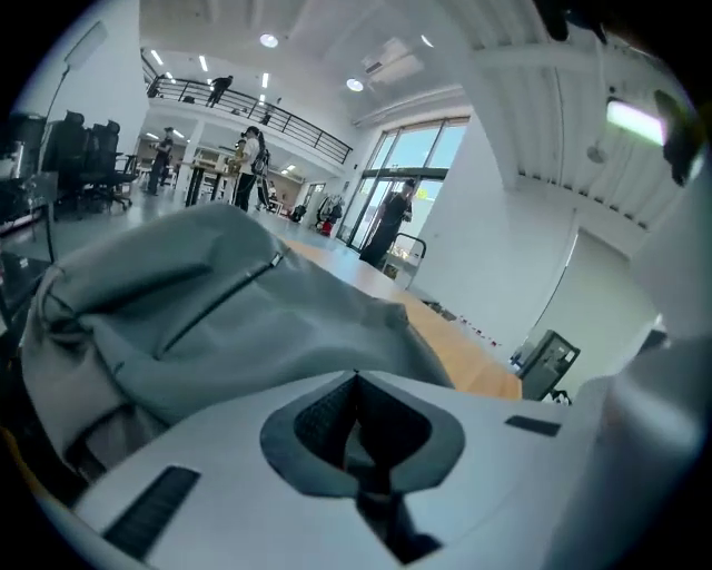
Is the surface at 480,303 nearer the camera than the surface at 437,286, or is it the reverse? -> The surface at 480,303.
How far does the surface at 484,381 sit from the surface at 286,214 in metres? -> 7.95 m.
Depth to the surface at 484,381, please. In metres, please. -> 0.34 m.
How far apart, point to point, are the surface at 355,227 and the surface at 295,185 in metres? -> 3.88 m.
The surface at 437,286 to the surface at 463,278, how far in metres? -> 0.46 m.
